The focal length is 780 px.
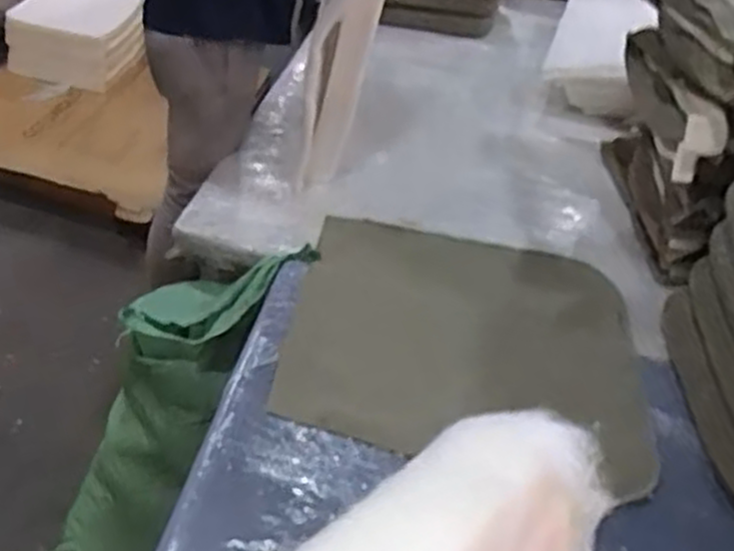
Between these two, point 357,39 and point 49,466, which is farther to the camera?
point 49,466

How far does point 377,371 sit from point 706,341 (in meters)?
0.45

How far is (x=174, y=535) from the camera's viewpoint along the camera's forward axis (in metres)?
0.87

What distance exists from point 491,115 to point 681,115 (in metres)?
0.56

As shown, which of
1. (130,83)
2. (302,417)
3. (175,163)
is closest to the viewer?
(302,417)

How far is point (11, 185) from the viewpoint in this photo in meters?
2.29

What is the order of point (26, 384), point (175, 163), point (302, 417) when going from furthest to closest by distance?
point (26, 384) > point (175, 163) > point (302, 417)

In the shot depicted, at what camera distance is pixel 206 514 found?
90.3 cm

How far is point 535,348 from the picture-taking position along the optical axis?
1.20 meters

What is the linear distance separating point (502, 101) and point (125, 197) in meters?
1.08

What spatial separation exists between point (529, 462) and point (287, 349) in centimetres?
61.7

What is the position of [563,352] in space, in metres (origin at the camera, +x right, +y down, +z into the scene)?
(0.259, 0.102, 1.215)

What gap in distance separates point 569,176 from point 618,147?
13.9 centimetres

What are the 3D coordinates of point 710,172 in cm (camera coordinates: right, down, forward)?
(48.3, -15.7, 130.0)

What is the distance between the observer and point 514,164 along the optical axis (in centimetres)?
168.2

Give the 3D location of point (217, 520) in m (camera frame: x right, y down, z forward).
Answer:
(-0.173, 0.278, 0.906)

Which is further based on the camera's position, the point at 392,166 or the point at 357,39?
the point at 392,166

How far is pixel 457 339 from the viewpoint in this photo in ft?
3.85

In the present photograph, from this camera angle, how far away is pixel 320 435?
39.62 inches

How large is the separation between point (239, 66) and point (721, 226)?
78.0 centimetres

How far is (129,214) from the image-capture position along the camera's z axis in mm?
2226

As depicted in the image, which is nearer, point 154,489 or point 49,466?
point 154,489

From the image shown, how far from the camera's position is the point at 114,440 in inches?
55.84
